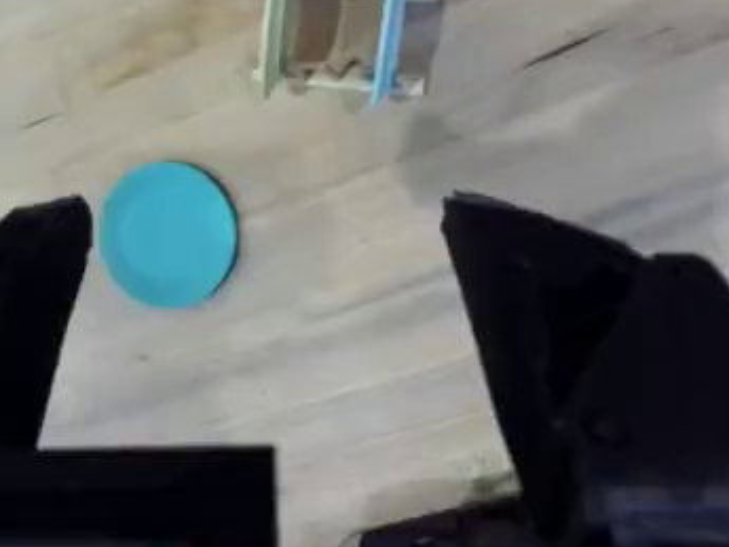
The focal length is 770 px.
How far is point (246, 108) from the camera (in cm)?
59.2
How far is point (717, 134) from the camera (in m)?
0.505
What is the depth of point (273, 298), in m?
0.585
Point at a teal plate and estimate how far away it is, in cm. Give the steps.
Position in the image: (165, 231)
Endpoints: (169, 163), (169, 307)
Size in the image = 307 - 163 = 144 px
Real size ≈ 11.2 cm
Distance from the camera = focal length × real size / size in the image = 770 × 11.2 / 144 = 59.9 cm
